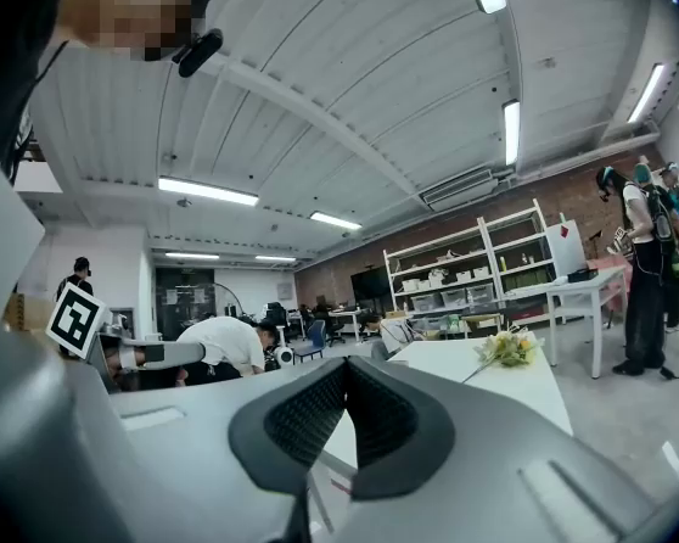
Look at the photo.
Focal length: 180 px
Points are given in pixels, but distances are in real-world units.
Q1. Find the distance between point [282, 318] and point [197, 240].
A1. 2.69 m.

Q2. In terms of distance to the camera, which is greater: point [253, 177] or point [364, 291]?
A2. Point [364, 291].

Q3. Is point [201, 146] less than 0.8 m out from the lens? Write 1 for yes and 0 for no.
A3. 0

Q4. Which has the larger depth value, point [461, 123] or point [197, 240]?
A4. Point [197, 240].

